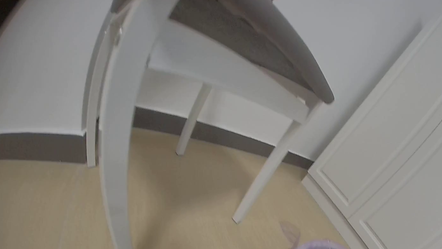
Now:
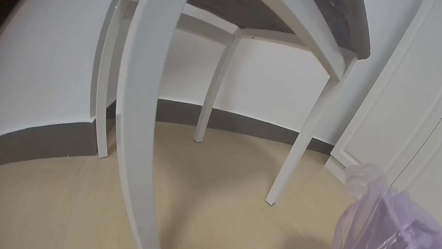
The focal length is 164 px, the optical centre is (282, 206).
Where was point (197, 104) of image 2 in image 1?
[182, 116]
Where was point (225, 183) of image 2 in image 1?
[198, 200]
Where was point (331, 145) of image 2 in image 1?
[310, 161]
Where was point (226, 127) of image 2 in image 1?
[209, 139]
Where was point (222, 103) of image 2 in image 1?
[207, 116]
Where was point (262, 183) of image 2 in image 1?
[233, 200]
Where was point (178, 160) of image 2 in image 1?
[158, 174]
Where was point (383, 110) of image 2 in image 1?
[361, 136]
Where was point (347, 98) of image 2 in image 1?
[330, 119]
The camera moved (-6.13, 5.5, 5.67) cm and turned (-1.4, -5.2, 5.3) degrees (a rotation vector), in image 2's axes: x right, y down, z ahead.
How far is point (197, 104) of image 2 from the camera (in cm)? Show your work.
Same point in image 1: (182, 116)
Lens distortion: too large to triangulate
Estimated depth ~ 57.3 cm
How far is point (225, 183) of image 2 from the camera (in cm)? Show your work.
Same point in image 1: (198, 200)
Lens distortion: too large to triangulate
Estimated depth ~ 44.4 cm
